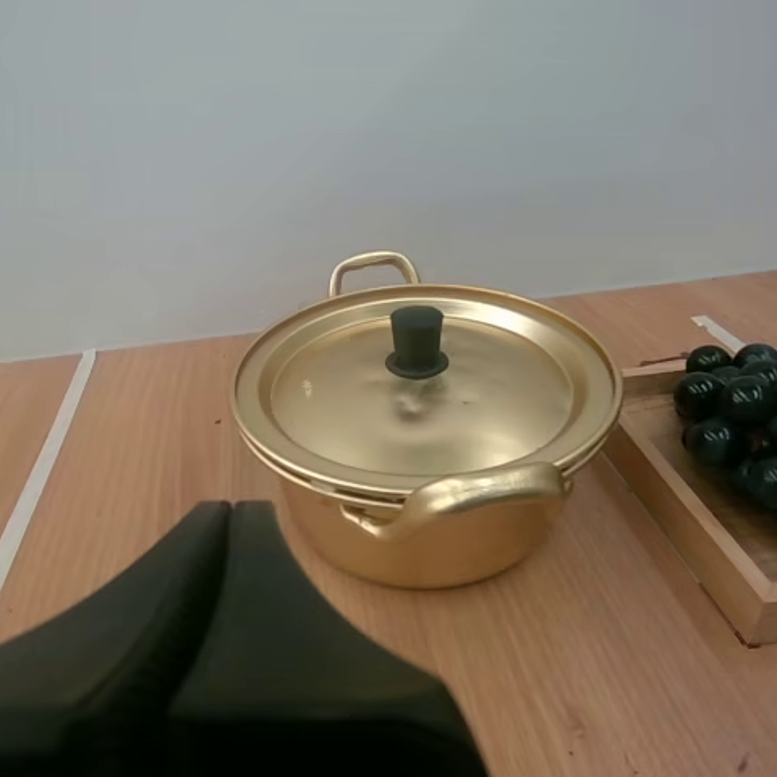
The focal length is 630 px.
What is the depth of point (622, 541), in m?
0.29
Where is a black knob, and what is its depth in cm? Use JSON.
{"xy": [415, 340], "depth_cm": 27.1}
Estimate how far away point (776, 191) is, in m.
0.47
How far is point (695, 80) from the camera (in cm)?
42.1
